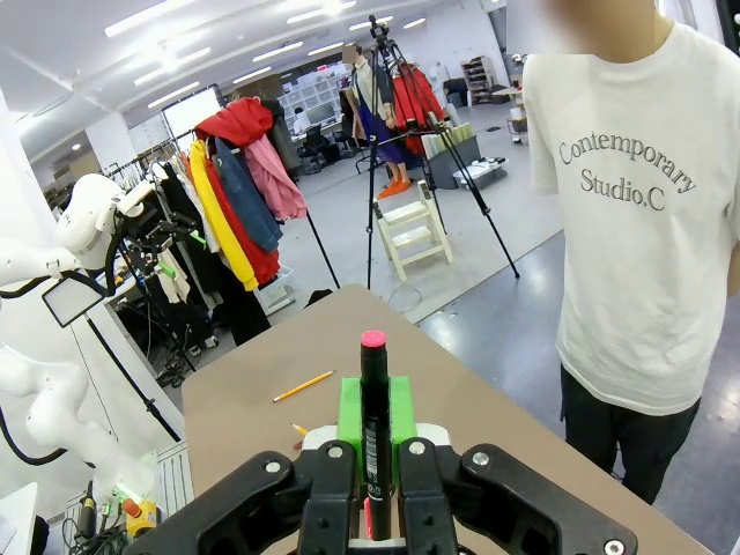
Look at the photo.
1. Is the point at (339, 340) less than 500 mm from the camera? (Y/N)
N
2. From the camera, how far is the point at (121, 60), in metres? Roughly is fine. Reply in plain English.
In camera coordinates, the point at (121, 60) has a depth of 3.44 m.
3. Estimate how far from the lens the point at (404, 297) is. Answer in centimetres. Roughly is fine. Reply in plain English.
From where the picture was taken, the point at (404, 297) is about 292 cm away.
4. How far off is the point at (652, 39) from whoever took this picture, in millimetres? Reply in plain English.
The point at (652, 39) sits 334 mm from the camera.
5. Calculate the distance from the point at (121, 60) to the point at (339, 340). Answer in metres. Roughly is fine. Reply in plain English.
The segment joining the point at (121, 60) and the point at (339, 340) has a length of 4.35 m.
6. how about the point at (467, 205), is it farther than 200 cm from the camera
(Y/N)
Y
